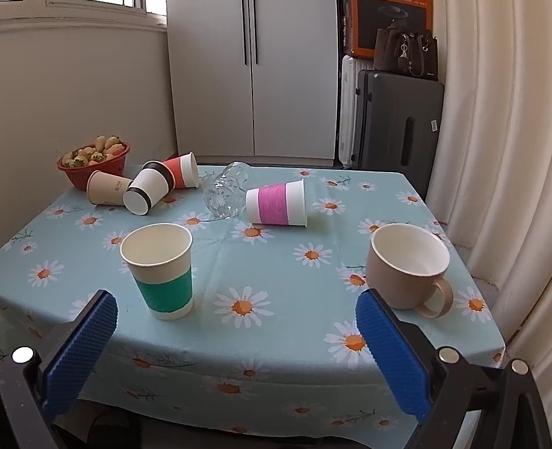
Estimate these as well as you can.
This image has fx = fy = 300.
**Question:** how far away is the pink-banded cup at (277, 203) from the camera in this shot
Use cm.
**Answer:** 44.8 centimetres

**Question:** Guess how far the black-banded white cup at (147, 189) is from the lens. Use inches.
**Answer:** 19.3 inches

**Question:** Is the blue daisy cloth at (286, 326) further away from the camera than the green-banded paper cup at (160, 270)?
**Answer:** Yes

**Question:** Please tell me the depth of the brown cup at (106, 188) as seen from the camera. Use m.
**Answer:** 0.495 metres

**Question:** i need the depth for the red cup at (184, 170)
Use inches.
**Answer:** 21.9 inches

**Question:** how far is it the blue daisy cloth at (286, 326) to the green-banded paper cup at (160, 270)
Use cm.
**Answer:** 14.7 centimetres

